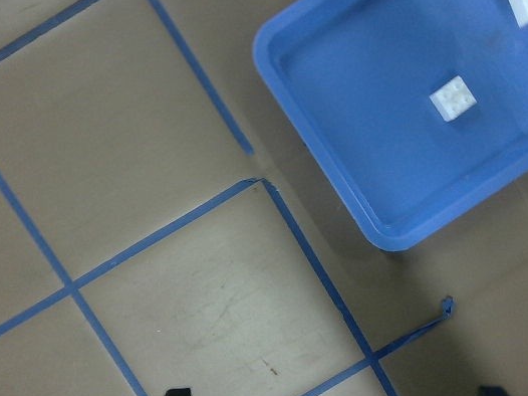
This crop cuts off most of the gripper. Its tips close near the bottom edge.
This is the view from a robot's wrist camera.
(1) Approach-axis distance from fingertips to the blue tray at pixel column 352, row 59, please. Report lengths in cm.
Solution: approximately 35 centimeters
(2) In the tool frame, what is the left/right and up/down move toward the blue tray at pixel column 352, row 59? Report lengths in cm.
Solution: right 4 centimeters / up 20 centimeters
